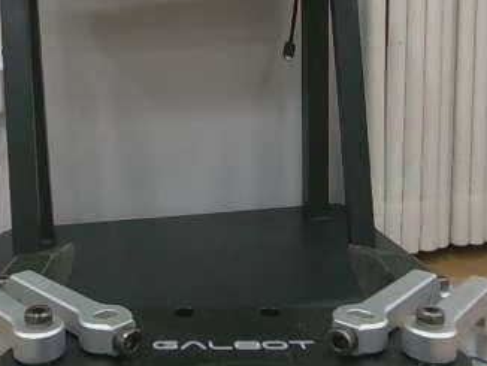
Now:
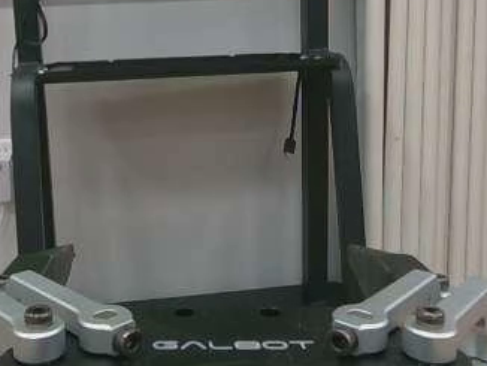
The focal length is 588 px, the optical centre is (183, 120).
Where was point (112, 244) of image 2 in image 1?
[107, 162]
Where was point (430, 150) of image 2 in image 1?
[434, 56]
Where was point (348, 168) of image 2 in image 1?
[350, 62]
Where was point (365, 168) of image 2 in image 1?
[366, 76]
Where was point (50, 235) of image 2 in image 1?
[41, 141]
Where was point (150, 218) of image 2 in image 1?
[145, 136]
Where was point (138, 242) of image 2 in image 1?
[133, 161]
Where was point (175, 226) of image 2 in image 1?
[171, 144]
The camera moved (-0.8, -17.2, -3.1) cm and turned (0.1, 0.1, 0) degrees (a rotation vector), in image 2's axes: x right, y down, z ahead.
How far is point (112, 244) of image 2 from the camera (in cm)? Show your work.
In image 1: (107, 162)
Lens distortion: small
Corrected for the turn = (107, 162) rotated by (-0.1, -0.1, 0) degrees = (106, 163)
Shift in y = 163 - 244 = -81 px
Pixels from centre = 163 - 120 = 43 px
Depth = (focal length × move down - pixels from centre × move ahead) / shift = (588 × (-17.2) - 43 × (-3.1)) / (-81) = (-10113.6 - (-133.3)) / (-81) = -9980.3 / (-81) = 123.2 cm
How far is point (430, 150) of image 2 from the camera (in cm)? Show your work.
In image 1: (434, 56)
Lens distortion: small
Corrected for the turn = (434, 56) rotated by (-0.1, -0.1, 0) degrees = (433, 57)
Shift in y = 57 - 150 = -93 px
Pixels from centre = 57 - 120 = -63 px
Depth = (focal length × move down - pixels from centre × move ahead) / shift = (588 × (-17.2) - (-63) × (-3.1)) / (-93) = (-10113.6 - 195.3) / (-93) = -10308.9 / (-93) = 110.8 cm
